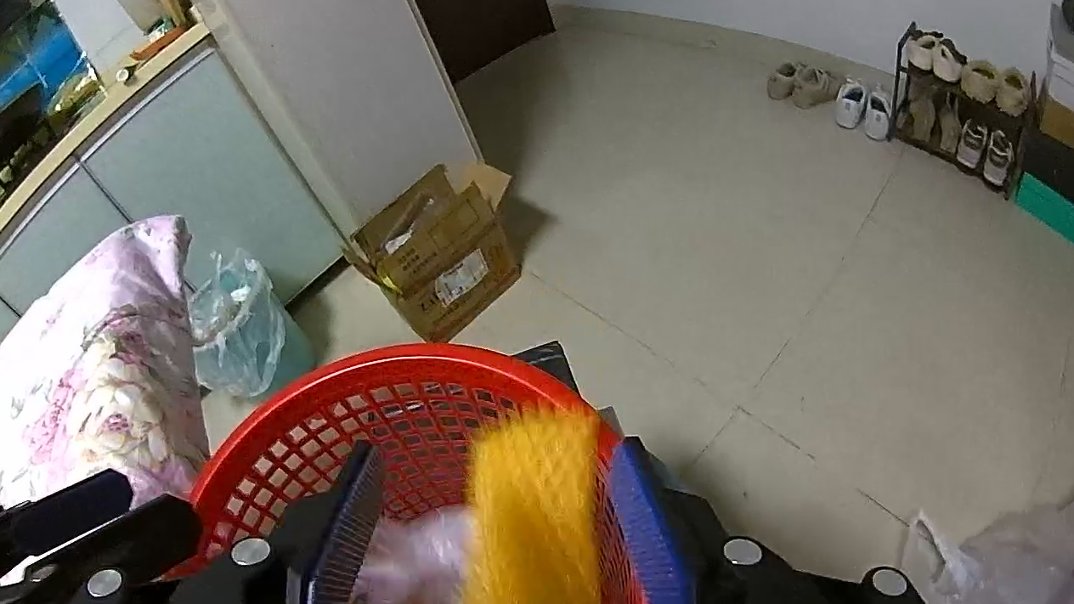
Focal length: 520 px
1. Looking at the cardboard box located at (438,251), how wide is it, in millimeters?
My estimate is 310 mm.
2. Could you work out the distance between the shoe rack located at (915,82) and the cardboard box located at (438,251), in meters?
I get 1.307 m.
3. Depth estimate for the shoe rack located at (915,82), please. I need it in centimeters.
The depth is 92.8 cm.
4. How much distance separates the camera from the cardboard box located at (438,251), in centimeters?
The depth is 100.9 cm.
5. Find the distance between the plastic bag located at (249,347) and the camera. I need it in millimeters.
The plastic bag located at (249,347) sits about 1030 mm away.
